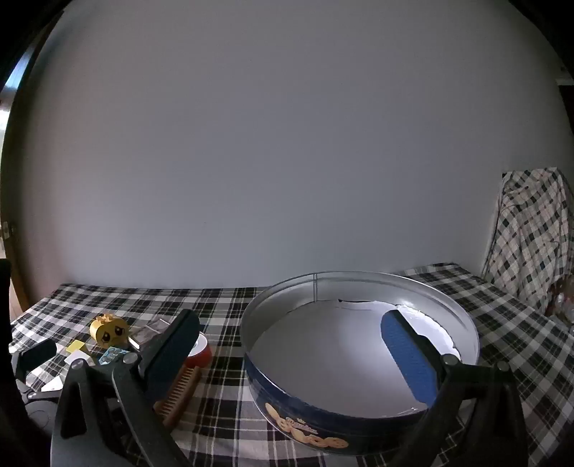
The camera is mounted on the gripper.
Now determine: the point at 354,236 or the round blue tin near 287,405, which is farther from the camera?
The point at 354,236
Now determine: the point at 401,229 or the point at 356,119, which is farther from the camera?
The point at 401,229
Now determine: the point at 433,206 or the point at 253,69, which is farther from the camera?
The point at 433,206
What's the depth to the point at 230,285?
0.446m
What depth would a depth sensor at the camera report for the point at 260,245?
0.431m
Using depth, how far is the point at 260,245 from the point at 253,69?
0.359m
